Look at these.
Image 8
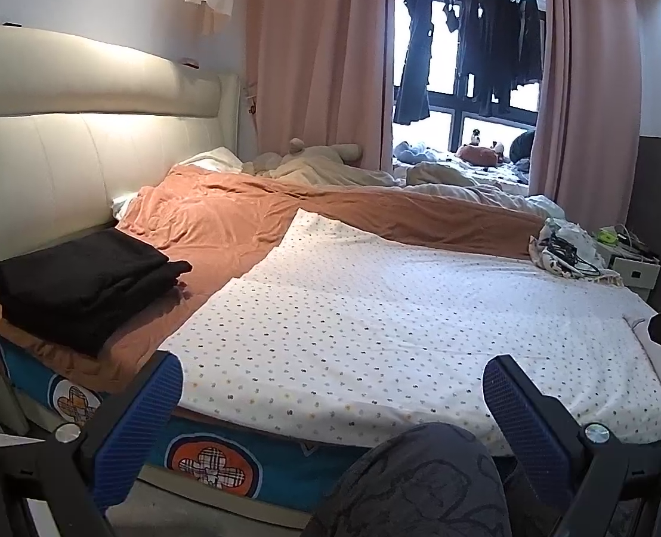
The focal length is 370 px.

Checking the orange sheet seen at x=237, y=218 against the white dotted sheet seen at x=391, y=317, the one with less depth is the white dotted sheet.
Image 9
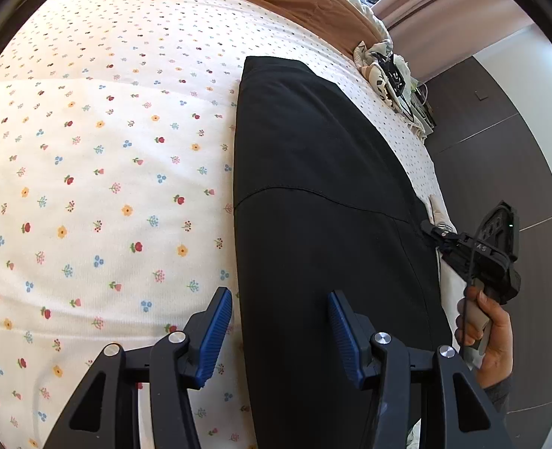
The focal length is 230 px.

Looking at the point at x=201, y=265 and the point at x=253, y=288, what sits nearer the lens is the point at x=253, y=288.
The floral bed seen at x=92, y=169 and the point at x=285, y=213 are 146 mm apart.
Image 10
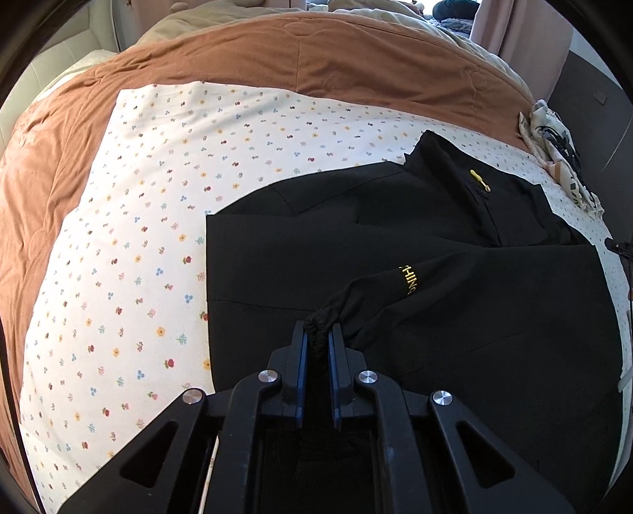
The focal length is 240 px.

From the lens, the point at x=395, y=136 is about 293 mm away.
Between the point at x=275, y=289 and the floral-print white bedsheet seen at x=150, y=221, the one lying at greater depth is the floral-print white bedsheet seen at x=150, y=221.
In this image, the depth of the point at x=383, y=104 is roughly 351 mm.
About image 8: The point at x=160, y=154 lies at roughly 1274 mm from the camera.
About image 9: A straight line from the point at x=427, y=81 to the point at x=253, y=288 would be 2045 mm long.
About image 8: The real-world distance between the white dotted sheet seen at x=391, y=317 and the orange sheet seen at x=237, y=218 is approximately 641 mm.
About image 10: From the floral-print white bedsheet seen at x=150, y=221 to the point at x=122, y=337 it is 114 mm.
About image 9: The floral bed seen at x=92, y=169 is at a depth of 127 mm.
